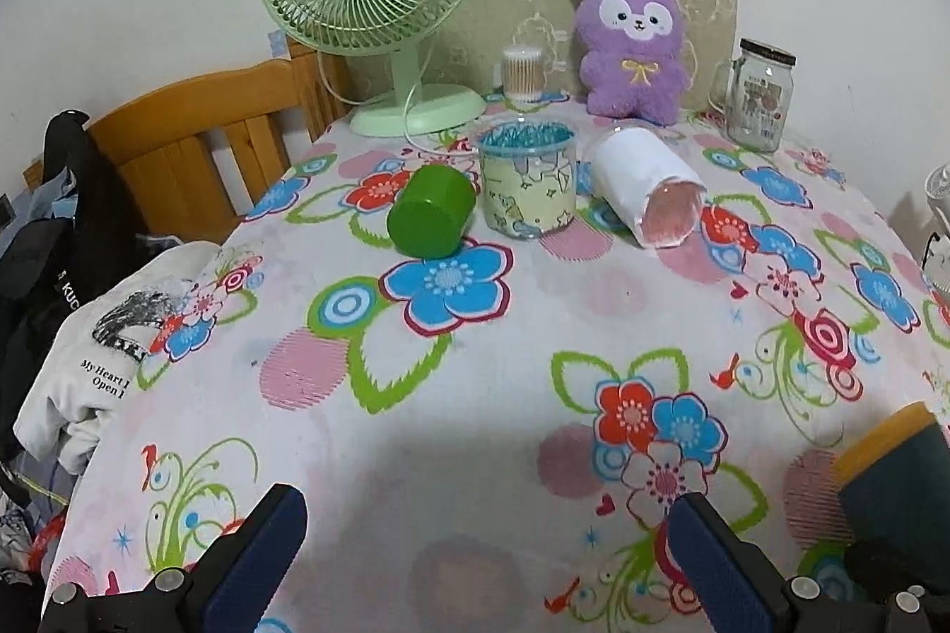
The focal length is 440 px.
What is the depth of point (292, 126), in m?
0.591
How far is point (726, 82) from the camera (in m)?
0.452
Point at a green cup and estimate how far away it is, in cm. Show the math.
Location: (430, 213)
Edge pixels: (395, 199), (467, 225)
Size in pixels = √((467 - 395)² + (225 - 199)²) = 77 px
Actual size ≈ 5.0 cm
Depth = focal length · actual size / size in pixels = 440 · 5.0 / 77 = 28.6 cm
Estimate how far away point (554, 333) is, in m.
0.243
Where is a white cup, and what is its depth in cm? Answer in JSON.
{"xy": [648, 186], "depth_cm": 24.7}
